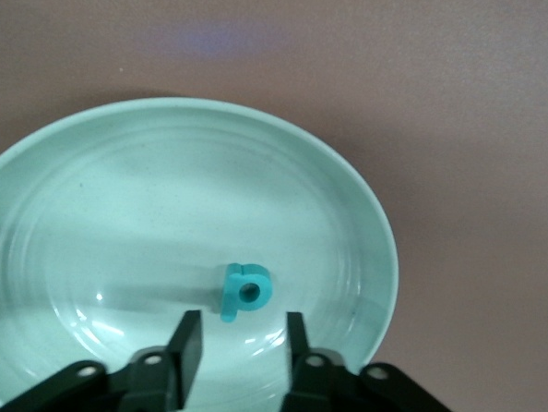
<question>depth check: point [77, 206] beyond point [176, 304]? Return a boolean.</question>
<answer>false</answer>
<question>depth check: point [342, 375] beyond the green plate at [82, 193]? Return a boolean.</question>
<answer>false</answer>
<question>depth check: point [317, 163] beyond point [427, 255]? Return a boolean.</question>
<answer>false</answer>
<question>depth check: point [525, 180] beyond point [293, 134]? Return a boolean.</question>
<answer>true</answer>
<question>Tell me how far it is between point [427, 255] and the green plate at [82, 193].</question>
<answer>18.0 cm</answer>
<question>What's the 3D distance point [317, 163] to point [176, 304]?</question>
<answer>10.4 cm</answer>
<question>Q: distance between point [525, 180] and point [293, 134]?</question>
<answer>14.1 cm</answer>
<question>Roughly how far is point [342, 375] from point [77, 206] in the actual scene?</question>
<answer>12.7 cm</answer>
